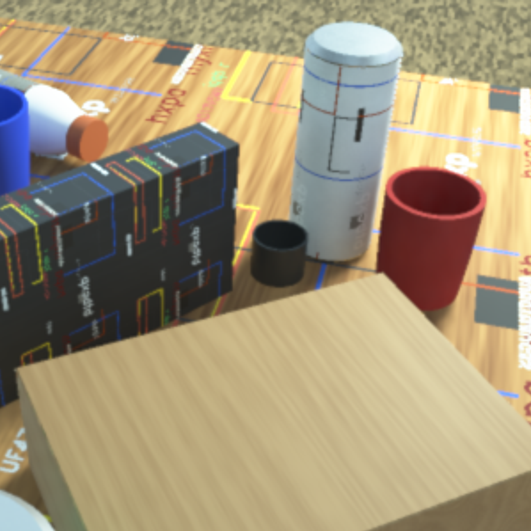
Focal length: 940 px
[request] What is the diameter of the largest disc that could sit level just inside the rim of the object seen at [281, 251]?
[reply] 0.030 metres
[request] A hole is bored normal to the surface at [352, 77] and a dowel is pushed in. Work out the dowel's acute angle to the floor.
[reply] 0 degrees
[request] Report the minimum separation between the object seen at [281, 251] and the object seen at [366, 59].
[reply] 0.004 metres
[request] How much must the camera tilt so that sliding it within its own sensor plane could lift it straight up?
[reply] 36 degrees
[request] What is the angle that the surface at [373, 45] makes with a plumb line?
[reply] 89 degrees
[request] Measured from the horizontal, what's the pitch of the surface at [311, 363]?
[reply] 0 degrees
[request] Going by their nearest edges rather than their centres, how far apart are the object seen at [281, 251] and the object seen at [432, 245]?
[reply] 0.041 metres
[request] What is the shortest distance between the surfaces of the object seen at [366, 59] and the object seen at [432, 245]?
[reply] 0.011 metres
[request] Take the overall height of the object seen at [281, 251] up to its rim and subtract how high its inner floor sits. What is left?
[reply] 0.020 metres
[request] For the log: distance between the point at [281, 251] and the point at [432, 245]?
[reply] 0.086 metres
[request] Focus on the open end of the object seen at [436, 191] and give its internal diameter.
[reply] 0.049 metres
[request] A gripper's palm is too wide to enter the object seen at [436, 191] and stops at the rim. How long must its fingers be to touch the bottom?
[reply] 0.061 metres
